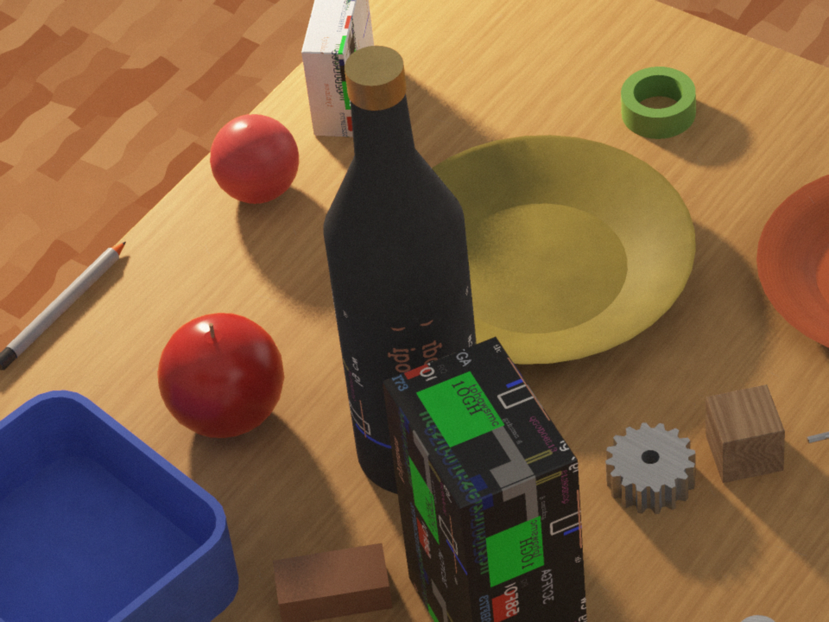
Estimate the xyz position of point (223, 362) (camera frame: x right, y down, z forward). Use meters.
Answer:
(-0.110, 0.030, 1.549)

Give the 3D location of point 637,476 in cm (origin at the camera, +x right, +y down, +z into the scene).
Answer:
(12.6, 9.4, 152.5)

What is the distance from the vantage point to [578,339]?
5.286ft

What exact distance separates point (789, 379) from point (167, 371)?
366mm

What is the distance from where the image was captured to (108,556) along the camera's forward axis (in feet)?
5.047

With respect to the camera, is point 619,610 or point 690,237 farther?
point 690,237

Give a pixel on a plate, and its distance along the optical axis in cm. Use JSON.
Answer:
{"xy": [567, 244], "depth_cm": 167.4}

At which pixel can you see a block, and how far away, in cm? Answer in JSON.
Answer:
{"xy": [332, 584], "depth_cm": 149.0}

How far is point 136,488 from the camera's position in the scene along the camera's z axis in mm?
1562

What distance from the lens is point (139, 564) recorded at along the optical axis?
5.029 ft

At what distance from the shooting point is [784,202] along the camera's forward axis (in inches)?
65.57

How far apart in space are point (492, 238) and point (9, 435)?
1.094 ft

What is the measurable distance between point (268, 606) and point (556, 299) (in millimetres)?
276

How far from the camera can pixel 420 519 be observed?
142.5 cm

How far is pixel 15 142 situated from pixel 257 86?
272 mm

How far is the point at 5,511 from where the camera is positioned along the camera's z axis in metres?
1.567

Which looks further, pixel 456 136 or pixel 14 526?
pixel 456 136

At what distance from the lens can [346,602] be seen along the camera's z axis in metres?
1.492

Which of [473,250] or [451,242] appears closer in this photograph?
[451,242]
